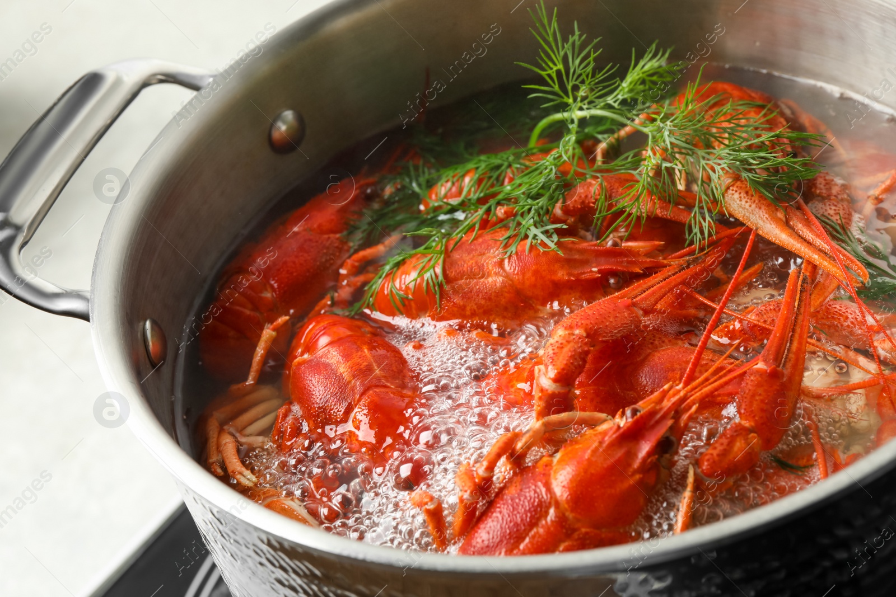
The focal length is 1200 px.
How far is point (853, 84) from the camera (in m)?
0.392
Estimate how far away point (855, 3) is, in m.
0.367
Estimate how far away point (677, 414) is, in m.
0.294
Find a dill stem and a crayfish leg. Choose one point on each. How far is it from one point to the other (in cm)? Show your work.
Dill stem: at (577, 117), depth ≈ 35.5 cm
Crayfish leg: at (685, 504), depth ≈ 28.4 cm
Offset across the image ≈ 10.4 cm
Depth offset = 35.5 - 28.4 = 7.1 cm
Straight-line distance = sqrt(offset across the image^2 + depth offset^2) = sqrt(10.4^2 + 7.1^2) = 12.6 cm
